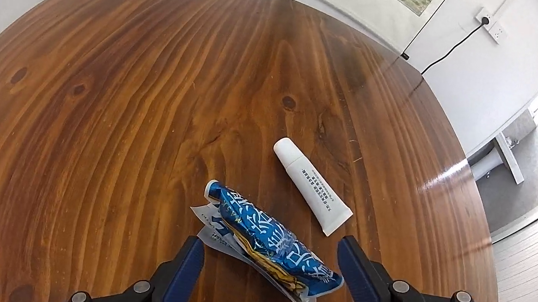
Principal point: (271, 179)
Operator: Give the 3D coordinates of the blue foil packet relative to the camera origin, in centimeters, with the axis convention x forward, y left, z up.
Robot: (11.1, 0.3, -2.9)
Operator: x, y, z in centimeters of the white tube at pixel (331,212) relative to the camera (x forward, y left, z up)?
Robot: (16.6, -4.5, -2.4)
